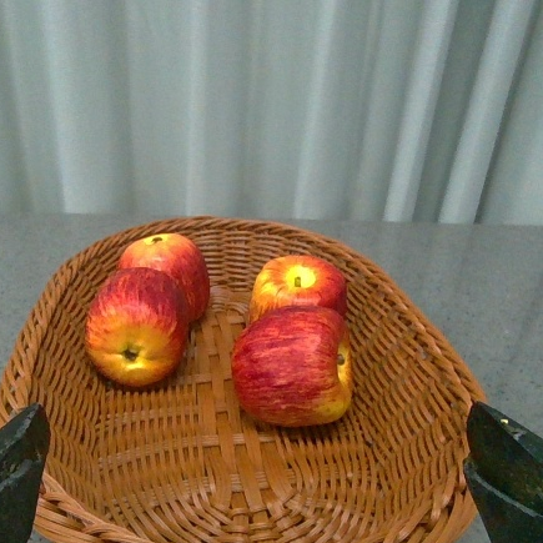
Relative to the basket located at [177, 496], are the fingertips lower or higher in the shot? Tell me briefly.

The fingertips are higher in the shot.

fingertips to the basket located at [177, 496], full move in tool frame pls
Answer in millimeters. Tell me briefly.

It's 22 millimeters left, 138 millimeters down and 92 millimeters forward.

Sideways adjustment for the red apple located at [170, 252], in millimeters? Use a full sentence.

Compared with the fingertips, the red apple located at [170, 252] sits off to the side by 33 millimeters left.

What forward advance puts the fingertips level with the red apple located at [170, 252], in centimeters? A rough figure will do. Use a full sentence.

The gripper's remaining advance to be level with the red apple located at [170, 252] is 25 centimeters.

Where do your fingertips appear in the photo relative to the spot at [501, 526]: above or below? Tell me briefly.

The fingertips appear above the spot at [501, 526] in the photo.

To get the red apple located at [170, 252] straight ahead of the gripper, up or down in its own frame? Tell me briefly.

Shift down.

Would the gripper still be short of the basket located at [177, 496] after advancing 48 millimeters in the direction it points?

yes

